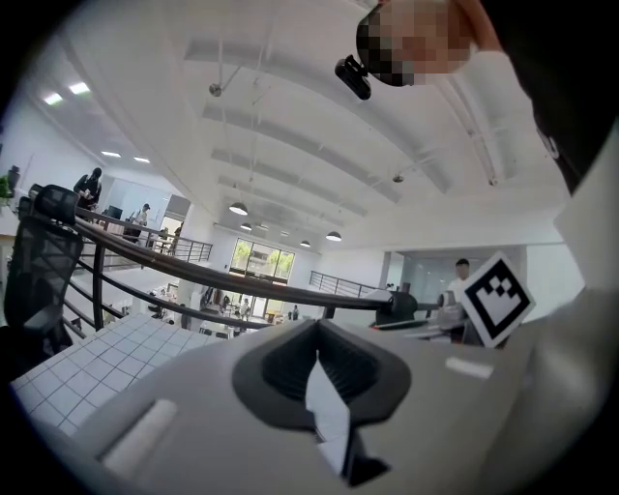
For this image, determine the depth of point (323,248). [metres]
6.52 m
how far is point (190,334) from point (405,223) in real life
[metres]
4.85 m
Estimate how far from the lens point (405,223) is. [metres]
3.87 m
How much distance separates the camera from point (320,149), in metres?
2.96 m
